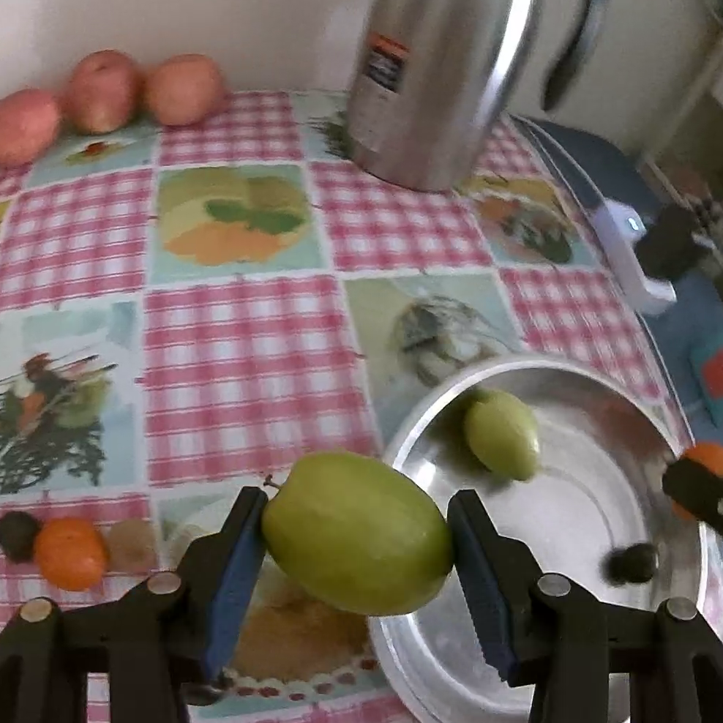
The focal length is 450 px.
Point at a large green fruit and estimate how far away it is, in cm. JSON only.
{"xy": [351, 529], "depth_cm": 9.1}
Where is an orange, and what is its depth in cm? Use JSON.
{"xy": [71, 549], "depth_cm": 15.7}
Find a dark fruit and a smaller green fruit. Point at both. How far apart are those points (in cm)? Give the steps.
Dark fruit: at (17, 529), depth: about 16.2 cm
Smaller green fruit: at (501, 433), depth: about 21.8 cm
Difference in the image plane: about 23.9 cm
Depth difference = 21.8 - 16.2 = 5.6 cm
Total distance = sqrt(difference in the image plane^2 + depth difference^2) = sqrt(23.9^2 + 5.6^2) = 24.5 cm
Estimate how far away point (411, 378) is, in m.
0.257
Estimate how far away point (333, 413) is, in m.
0.238
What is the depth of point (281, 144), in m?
0.330
